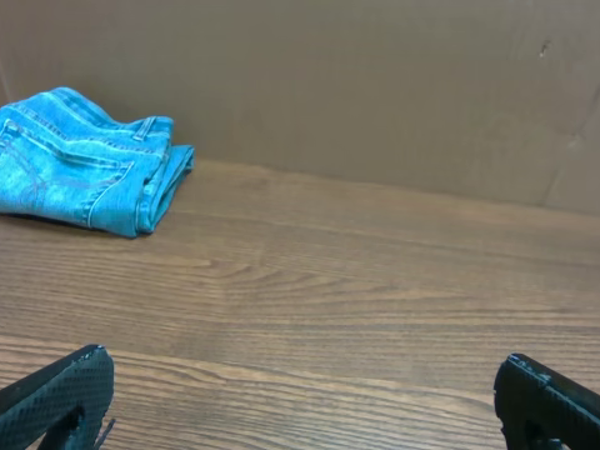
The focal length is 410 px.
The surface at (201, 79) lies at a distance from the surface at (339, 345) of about 395 millimetres.
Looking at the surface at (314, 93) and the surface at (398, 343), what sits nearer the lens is the surface at (398, 343).
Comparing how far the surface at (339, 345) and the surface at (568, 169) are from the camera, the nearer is the surface at (339, 345).
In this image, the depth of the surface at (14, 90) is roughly 562 millimetres.
